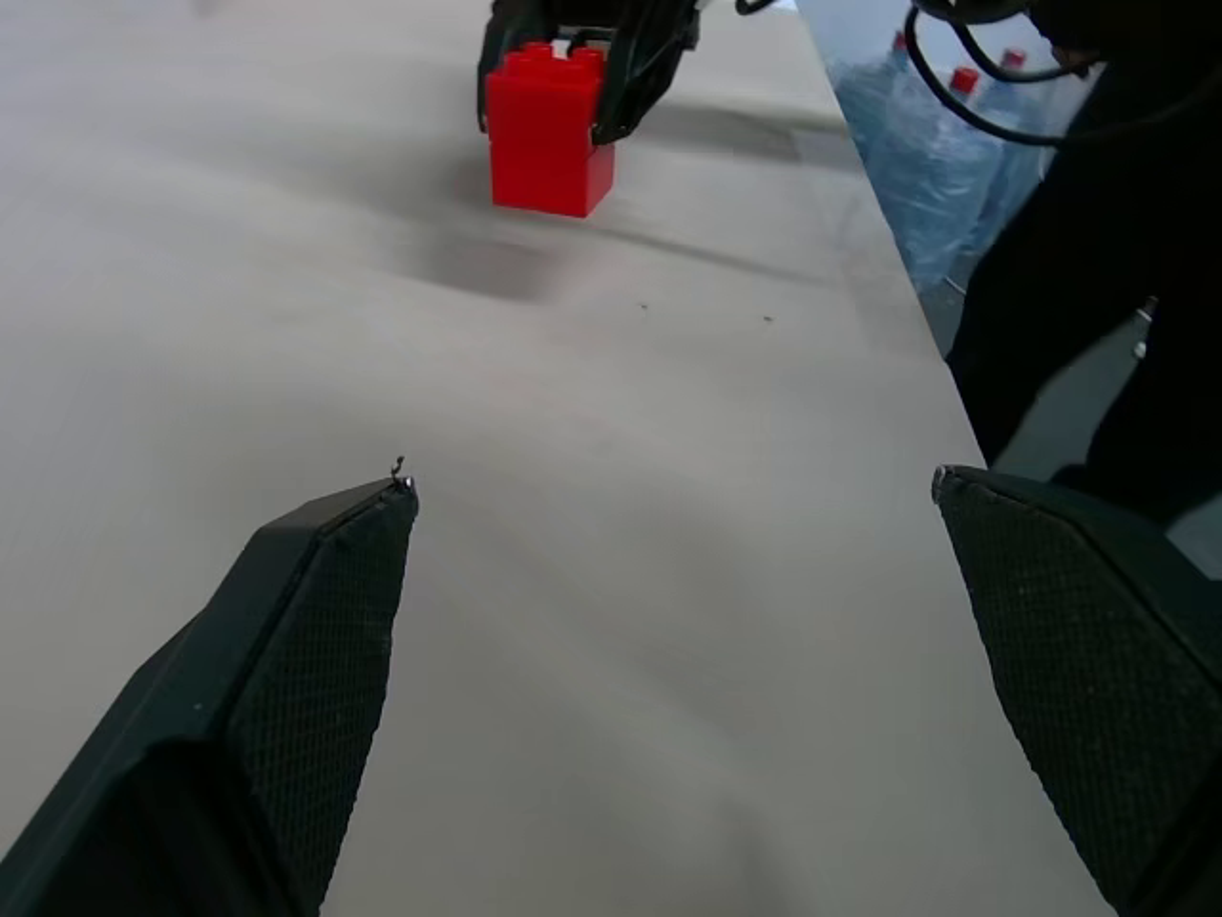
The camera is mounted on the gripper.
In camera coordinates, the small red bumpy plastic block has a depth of 0.228 m.
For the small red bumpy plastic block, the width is 0.031 m.
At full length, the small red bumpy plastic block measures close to 0.050 m.
